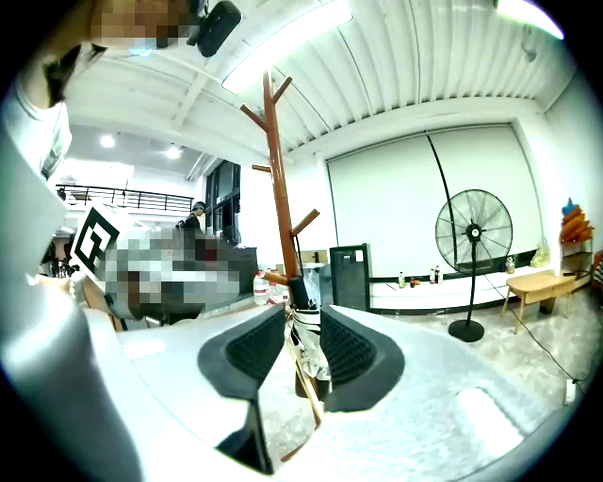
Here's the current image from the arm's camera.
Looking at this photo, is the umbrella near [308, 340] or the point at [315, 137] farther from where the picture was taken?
When the umbrella near [308, 340] and the point at [315, 137] are compared by camera distance, the farther is the point at [315, 137].
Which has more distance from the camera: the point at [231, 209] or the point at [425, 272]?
Measured from the camera, the farther of the point at [425, 272] and the point at [231, 209] is the point at [231, 209].
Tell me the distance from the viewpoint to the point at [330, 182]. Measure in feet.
The distance from the camera to the point at [330, 182] is 7.4 feet.
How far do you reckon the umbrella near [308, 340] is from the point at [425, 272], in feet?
Straight-line distance, the umbrella near [308, 340] to the point at [425, 272]: 6.7 feet.
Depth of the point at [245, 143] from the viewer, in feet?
Relative to the camera, the point at [245, 143] sits at a depth of 6.6 feet.
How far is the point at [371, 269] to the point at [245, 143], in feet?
A straight line from the point at [371, 269] to the point at [245, 143] would be 8.5 feet long.
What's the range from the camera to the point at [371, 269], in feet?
The point at [371, 269] is at a depth of 4.4 feet.
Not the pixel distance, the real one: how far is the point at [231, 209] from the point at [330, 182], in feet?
distance from the point at [231, 209] to the point at [330, 182] is roughly 10.2 feet
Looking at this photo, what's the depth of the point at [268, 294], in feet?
Looking through the camera, the point at [268, 294] is about 6.3 feet away.
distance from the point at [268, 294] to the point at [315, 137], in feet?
In the real scene, the point at [268, 294] and the point at [315, 137] are separated by 8.4 feet, point to point.
